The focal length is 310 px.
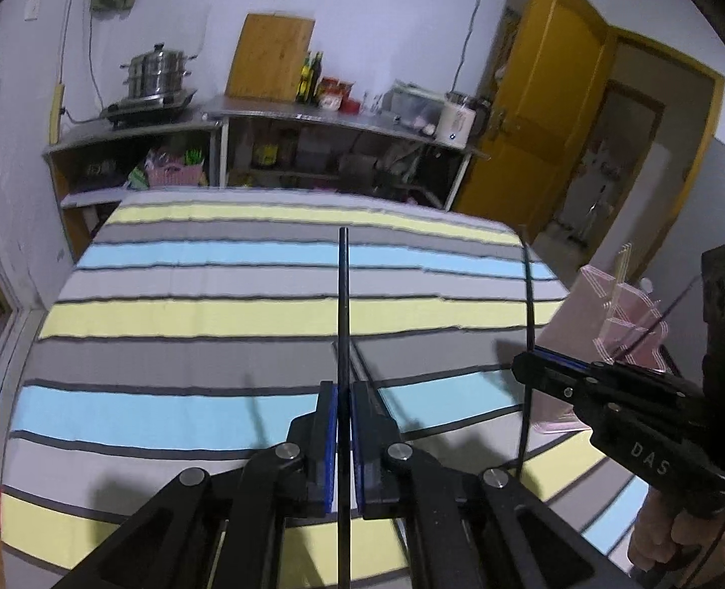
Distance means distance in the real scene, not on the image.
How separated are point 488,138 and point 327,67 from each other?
2.749 feet

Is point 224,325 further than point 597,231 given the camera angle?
No

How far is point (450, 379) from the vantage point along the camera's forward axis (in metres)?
0.278

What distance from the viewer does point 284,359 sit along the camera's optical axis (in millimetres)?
251

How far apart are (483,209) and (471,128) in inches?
21.42

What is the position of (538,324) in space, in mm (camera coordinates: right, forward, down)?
(252, 391, 40)

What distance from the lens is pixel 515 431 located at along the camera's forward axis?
0.248 meters

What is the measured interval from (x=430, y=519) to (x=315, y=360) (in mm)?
214

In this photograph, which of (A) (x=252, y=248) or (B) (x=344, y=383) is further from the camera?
(A) (x=252, y=248)

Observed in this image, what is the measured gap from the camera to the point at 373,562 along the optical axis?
5.75 inches

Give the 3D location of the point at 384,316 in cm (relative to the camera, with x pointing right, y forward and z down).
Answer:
(2.2, 31.9, 2.3)

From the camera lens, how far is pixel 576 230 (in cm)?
313.4

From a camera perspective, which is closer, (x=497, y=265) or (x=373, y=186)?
(x=497, y=265)

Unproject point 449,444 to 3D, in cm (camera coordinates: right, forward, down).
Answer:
(7.3, 22.7, 12.3)

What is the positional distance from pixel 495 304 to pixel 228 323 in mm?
329

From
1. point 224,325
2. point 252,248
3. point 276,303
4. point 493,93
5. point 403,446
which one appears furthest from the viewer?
point 493,93

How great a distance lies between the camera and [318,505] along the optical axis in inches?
2.47

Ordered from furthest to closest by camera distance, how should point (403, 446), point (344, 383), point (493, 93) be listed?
1. point (493, 93)
2. point (344, 383)
3. point (403, 446)

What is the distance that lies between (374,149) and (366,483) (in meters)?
1.592

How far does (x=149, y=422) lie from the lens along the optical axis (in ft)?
0.568

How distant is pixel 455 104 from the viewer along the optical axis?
42.30 inches

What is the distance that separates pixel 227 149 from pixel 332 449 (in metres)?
1.134

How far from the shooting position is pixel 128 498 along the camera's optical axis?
0.127 m
